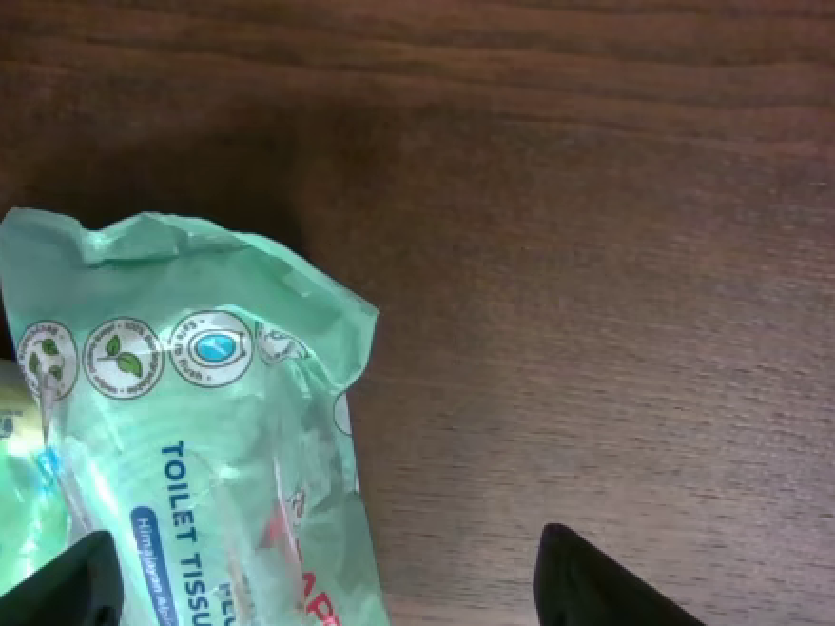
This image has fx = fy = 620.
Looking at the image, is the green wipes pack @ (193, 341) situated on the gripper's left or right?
left
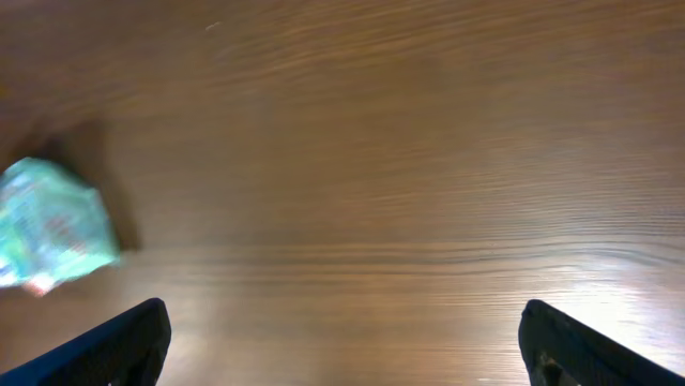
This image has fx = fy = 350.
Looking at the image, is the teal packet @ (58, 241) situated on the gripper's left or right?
left
